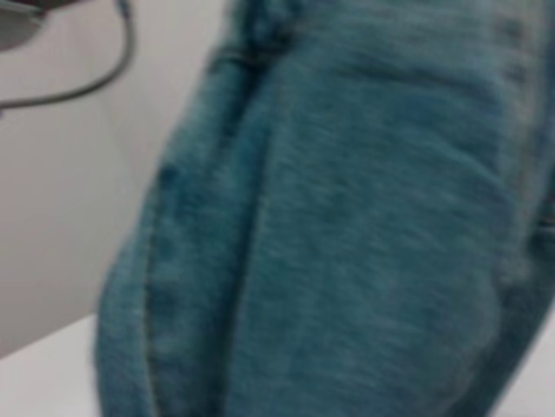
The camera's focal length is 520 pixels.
closer one? the point at (x=75, y=382) / the point at (x=46, y=353)
the point at (x=75, y=382)
Distance of the point at (x=63, y=60) from the lens? Answer in centimetres.
85.7 centimetres
What distance is the point at (x=34, y=404) from the camera at? Answer in centimetres.
48.3 centimetres
From the camera, how far is the point at (x=42, y=390)? Answer in centimetres.
50.2 centimetres
camera to the point at (x=83, y=375) distance pls
Answer in centimetres.
50.6 centimetres
